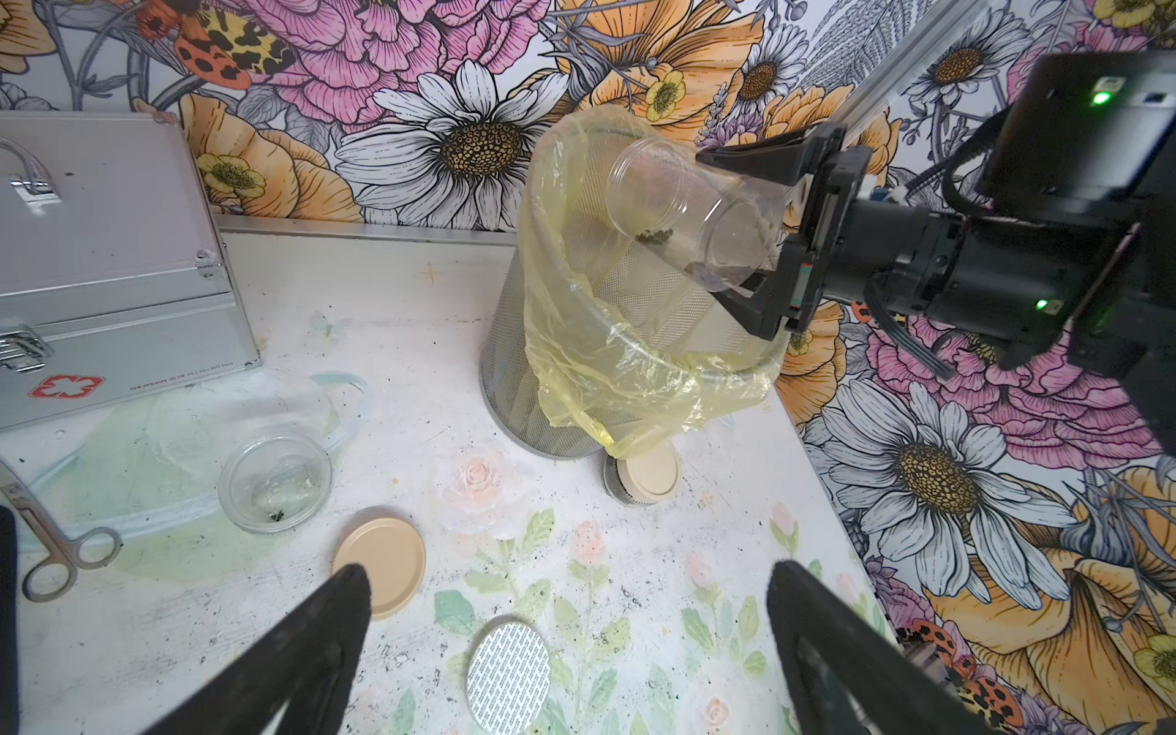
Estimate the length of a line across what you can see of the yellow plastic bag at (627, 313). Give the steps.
True span ≈ 22.1 cm
Edge pixels: (531, 164), (700, 426)
Span in the image = √((700 - 531)² + (426 - 164)²) = 312 px
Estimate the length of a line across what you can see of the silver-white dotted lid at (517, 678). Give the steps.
True span ≈ 7.9 cm
Edge pixels: (467, 678), (549, 678)
Span in the image = 549 - 467 = 82 px
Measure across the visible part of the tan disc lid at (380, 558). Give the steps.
True span ≈ 7.8 cm
Edge pixels: (355, 530), (412, 594)
Span in the image = √((412 - 355)² + (594 - 530)²) = 86 px
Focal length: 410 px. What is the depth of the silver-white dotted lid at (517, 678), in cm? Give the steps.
Depth = focal length · true span / span in the image = 410 · 7.9 / 82 = 39.5 cm
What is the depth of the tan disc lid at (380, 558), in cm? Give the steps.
Depth = focal length · true span / span in the image = 410 · 7.8 / 86 = 37.2 cm
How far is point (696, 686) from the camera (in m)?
0.462
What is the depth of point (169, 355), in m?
0.353
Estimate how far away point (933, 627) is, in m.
0.638
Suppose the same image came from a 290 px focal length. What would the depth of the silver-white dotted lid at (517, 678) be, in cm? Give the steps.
Depth = focal length · true span / span in the image = 290 · 7.9 / 82 = 27.9 cm
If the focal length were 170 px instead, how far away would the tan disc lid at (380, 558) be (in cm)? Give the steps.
Depth = focal length · true span / span in the image = 170 · 7.8 / 86 = 15.4 cm
